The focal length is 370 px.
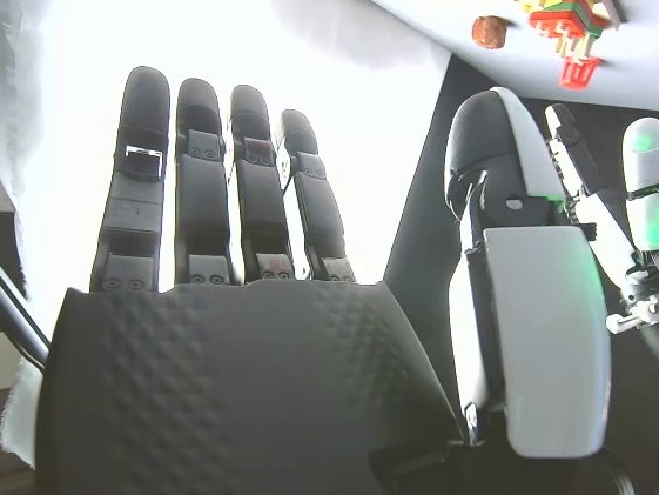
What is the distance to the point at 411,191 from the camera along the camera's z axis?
68.0cm

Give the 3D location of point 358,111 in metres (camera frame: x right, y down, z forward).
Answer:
(0.046, -0.213, 0.584)

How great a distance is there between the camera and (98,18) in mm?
395

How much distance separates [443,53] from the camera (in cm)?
62.8

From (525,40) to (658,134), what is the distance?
0.29 metres

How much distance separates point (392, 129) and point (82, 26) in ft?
1.42

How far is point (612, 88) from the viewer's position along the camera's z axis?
57.4 centimetres

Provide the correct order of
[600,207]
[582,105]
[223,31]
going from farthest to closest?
[582,105] > [223,31] > [600,207]

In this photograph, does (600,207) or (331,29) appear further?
(331,29)

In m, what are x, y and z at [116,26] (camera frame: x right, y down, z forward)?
(-0.229, -0.238, 0.405)

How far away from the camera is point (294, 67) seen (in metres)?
0.53

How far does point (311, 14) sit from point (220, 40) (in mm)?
139

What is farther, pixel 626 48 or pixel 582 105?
pixel 582 105

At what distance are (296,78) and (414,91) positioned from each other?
8.29 inches

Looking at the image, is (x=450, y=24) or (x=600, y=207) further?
(x=450, y=24)

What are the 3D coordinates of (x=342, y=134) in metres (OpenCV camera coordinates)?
(0.021, -0.175, 0.581)

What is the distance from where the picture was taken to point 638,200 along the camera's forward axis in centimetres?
28.7

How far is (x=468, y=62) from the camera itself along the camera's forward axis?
2.149ft

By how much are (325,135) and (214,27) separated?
20.1 cm

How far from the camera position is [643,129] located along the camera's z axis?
27.6cm

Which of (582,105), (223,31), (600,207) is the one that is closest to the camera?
(600,207)

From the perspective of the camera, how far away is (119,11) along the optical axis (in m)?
0.40

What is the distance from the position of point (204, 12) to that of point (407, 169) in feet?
1.25
